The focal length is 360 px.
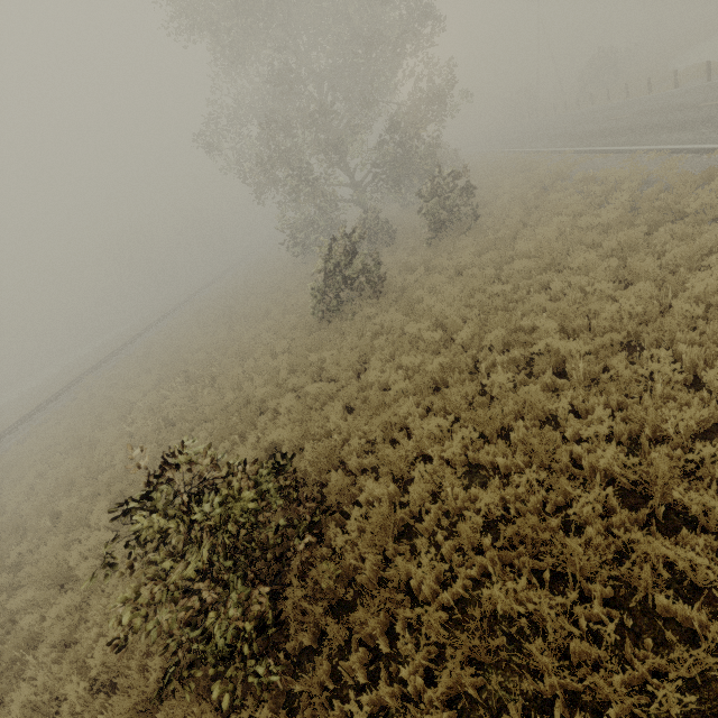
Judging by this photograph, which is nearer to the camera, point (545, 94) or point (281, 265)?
point (281, 265)

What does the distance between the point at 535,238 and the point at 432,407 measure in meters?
8.59

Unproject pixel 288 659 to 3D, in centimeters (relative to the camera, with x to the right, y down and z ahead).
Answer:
(-96, 409, 490)

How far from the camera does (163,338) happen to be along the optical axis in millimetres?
30094

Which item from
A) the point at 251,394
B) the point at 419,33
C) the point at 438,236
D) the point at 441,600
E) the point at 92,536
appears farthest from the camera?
the point at 419,33

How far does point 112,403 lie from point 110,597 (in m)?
15.1

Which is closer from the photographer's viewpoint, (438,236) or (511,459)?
(511,459)

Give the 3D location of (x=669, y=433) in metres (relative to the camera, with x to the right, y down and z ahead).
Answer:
(4.18, 1.00, 4.84)

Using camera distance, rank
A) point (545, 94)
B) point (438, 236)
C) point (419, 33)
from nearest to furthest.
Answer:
point (438, 236) < point (419, 33) < point (545, 94)

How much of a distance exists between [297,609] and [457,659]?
2.22 m

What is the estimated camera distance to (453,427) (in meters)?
6.69

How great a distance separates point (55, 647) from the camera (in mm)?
6816

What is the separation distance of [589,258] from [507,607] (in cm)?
847

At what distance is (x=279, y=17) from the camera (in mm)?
20625

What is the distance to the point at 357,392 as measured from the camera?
965cm

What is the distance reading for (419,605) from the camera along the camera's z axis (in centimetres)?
473

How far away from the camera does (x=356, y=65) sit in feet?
71.6

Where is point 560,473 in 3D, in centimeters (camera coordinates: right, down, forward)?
(295, 169, 526)

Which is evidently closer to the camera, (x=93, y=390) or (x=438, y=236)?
(x=438, y=236)

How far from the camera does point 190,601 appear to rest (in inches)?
162
